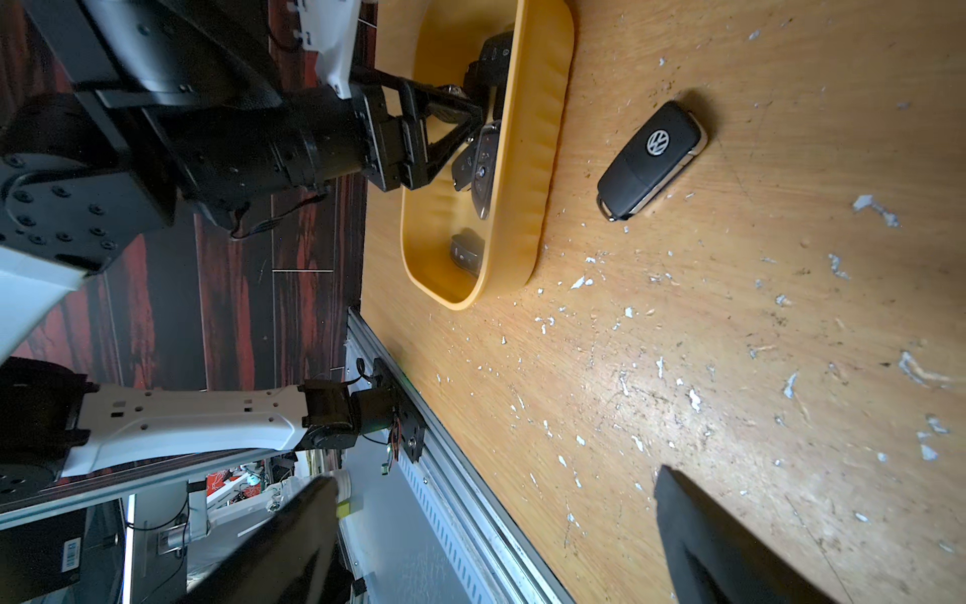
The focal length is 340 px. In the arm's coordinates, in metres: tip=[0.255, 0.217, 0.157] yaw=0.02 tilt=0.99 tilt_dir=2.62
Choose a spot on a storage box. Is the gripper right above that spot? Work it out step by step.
Storage box: at (539, 172)
Where the gripper would land: (710, 394)
Offset right in the picture: about -0.114 m
Offset up in the picture: about 0.139 m
Picture right, in the arm's axes = (cos(yaw), sin(yaw)) = (cos(0.02), sin(0.02)) = (1.000, 0.020)
Picture up, in the arm's axes = (-sin(yaw), cos(yaw)) = (-0.020, 1.000)
Move = offset right * picture right + offset up * picture up = -0.114 * (1.000, 0.020) + 0.139 * (-0.020, 1.000) = (-0.117, 0.137) m
New position = tip + move = (0.255, 0.217) + (-0.117, 0.137) = (0.138, 0.354) m
Length of the move = sqrt((-0.117)^2 + 0.137^2) = 0.180 m
Lined up (within 0.02 m)? 0.180 >= 0.02, so no
